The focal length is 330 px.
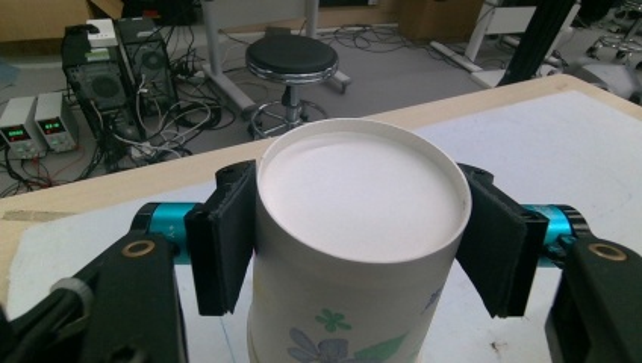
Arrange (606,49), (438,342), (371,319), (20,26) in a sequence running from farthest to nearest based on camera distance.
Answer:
(606,49)
(20,26)
(438,342)
(371,319)

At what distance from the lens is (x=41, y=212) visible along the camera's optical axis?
0.316m

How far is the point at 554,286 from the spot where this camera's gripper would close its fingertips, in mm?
263

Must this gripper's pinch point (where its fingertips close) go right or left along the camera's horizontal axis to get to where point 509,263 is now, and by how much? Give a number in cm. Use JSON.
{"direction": "right", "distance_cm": 3.3}

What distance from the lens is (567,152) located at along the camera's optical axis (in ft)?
1.402

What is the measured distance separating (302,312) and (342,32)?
2.734 m

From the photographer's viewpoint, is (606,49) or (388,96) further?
(606,49)

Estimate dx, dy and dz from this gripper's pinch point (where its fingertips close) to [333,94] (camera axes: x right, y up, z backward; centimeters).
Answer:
(5.9, 48.6, -169.6)

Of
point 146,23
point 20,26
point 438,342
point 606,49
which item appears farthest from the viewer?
point 606,49

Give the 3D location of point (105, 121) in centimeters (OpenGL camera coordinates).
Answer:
(-79.8, 22.1, -120.6)

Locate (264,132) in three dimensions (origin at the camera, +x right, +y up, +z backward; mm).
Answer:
(-243, 209, -1399)

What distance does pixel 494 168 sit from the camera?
390 millimetres

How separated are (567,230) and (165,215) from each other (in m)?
0.095

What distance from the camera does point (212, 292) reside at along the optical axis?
0.076 m

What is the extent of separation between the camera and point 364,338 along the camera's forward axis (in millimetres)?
81

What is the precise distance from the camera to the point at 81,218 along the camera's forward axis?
29.1 cm

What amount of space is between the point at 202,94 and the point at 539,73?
6.626 ft

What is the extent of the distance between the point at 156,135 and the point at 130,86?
0.213 m

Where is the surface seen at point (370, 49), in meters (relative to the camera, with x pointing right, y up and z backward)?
(0.349, 0.946, -2.343)

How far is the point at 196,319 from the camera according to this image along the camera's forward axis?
9.22 inches

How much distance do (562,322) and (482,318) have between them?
213mm

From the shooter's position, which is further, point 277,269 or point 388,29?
point 388,29

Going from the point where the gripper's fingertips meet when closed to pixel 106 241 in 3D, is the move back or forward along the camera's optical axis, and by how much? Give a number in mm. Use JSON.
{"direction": "forward", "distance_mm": 162}

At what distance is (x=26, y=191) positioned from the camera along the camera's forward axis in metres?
1.148

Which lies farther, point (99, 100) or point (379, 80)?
point (379, 80)

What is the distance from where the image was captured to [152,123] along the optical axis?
4.724ft

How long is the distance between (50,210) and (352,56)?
213.9cm
